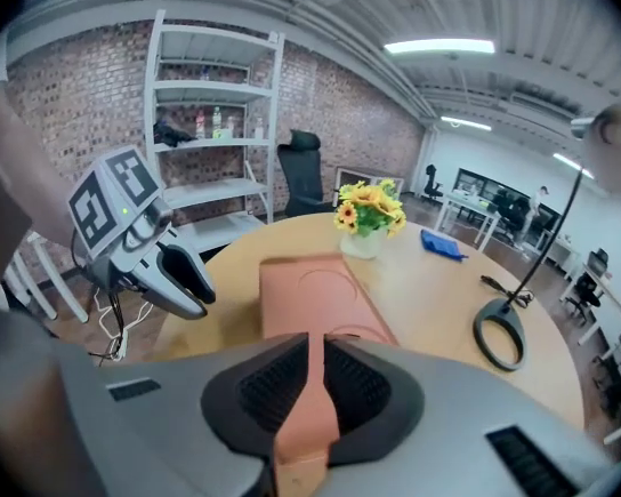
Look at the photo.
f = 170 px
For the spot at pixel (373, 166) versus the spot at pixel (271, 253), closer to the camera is the spot at pixel (271, 253).
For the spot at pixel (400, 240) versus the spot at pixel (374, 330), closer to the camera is the spot at pixel (374, 330).
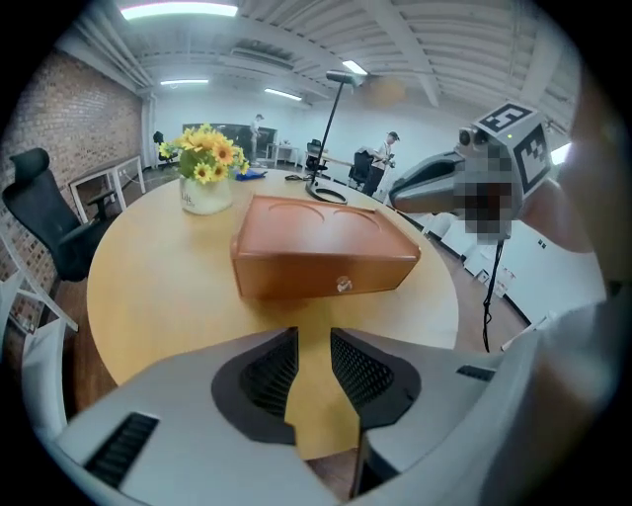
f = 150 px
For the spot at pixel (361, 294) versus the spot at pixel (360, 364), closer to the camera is the spot at pixel (360, 364).
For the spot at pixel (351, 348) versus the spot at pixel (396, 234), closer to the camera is the spot at pixel (351, 348).
